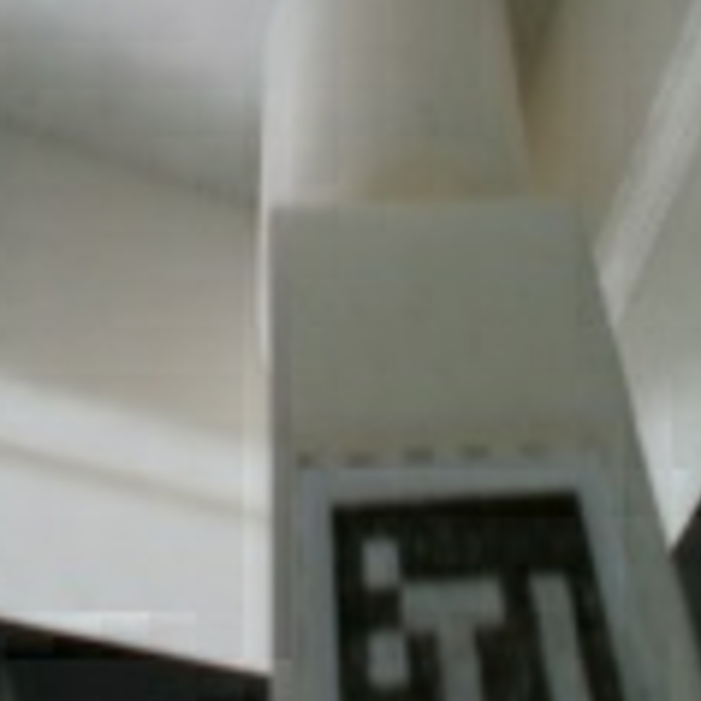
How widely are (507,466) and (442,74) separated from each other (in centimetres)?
3.5

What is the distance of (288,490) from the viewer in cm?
7.7

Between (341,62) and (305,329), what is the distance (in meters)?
0.029

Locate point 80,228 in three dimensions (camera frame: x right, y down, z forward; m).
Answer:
(-0.037, -0.009, 0.127)

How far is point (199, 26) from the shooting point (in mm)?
124

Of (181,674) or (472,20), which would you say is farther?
(181,674)

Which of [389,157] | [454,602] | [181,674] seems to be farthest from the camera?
[181,674]

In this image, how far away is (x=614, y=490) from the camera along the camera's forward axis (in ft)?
0.253

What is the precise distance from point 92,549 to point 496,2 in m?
0.069

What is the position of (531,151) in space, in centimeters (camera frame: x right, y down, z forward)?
(2.5, -1.5, 12.8)

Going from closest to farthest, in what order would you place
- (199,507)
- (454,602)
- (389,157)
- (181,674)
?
(454,602) < (389,157) < (199,507) < (181,674)

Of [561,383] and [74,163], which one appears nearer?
[561,383]

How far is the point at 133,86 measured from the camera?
128mm

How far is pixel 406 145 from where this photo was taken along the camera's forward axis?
0.328ft

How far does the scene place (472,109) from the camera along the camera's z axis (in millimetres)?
104

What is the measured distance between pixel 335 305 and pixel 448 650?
0.078 ft

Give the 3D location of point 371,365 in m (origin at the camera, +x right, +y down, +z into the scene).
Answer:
(0.002, 0.001, 0.083)

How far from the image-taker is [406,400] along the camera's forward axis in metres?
0.081

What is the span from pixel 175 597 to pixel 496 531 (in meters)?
0.074

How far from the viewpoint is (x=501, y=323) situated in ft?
0.282

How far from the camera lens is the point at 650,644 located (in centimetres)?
7.0

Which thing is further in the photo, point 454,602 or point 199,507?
point 199,507

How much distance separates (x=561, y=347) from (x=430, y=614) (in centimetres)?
2.2
